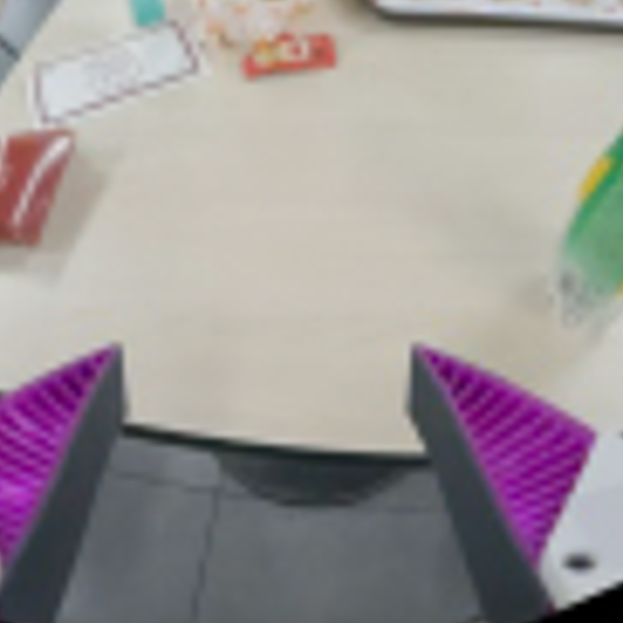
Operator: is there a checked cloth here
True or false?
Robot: False.
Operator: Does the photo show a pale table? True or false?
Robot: True.
